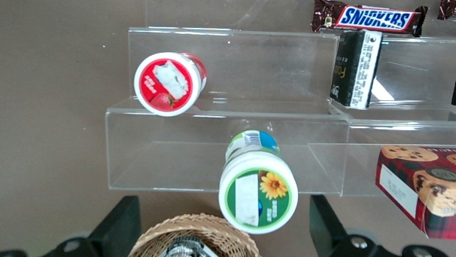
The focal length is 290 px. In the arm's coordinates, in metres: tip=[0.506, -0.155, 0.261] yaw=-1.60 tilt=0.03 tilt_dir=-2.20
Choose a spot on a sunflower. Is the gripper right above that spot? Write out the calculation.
Sunflower: pixel (273, 186)
Spot straight below the gripper: (228, 166)
Offset right in the image ≈ 0.030 m
Offset up in the image ≈ -0.012 m
Image right, in the arm's axes = (cos(yaw), sin(yaw)) = (cos(-1.60), sin(-1.60)) = (-0.029, -1.000)
Image up, in the arm's axes = (-sin(yaw), cos(yaw)) = (1.000, -0.029)
Move = offset right × image right + offset up × image up = 0.030 × (-0.029, -1.000) + (-0.012) × (1.000, -0.029) = (-0.013, -0.030) m
Target = tip + move = (0.506, -0.155) + (-0.013, -0.030) = (0.493, -0.185) m
Distance to move = √((-0.013)² + (-0.030)²) = 0.033 m
Lined up (within 0.02 m)? 0.033 ≥ 0.02, so no
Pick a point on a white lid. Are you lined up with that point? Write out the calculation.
White lid: pixel (177, 59)
Spot straight below the gripper: (228, 166)
Offset right in the image ≈ -0.042 m
Offset up in the image ≈ 0.073 m
Image right, in the arm's axes = (cos(yaw), sin(yaw)) = (cos(-1.60), sin(-1.60)) = (-0.029, -1.000)
Image up, in the arm's axes = (-sin(yaw), cos(yaw)) = (1.000, -0.029)
Move = offset right × image right + offset up × image up = -0.042 × (-0.029, -1.000) + 0.073 × (1.000, -0.029) = (0.074, 0.040) m
Target = tip + move = (0.506, -0.155) + (0.074, 0.040) = (0.580, -0.115) m
Distance to move = √(0.074² + 0.040²) = 0.084 m
Lined up (within 0.02 m)? 0.084 ≥ 0.02, so no
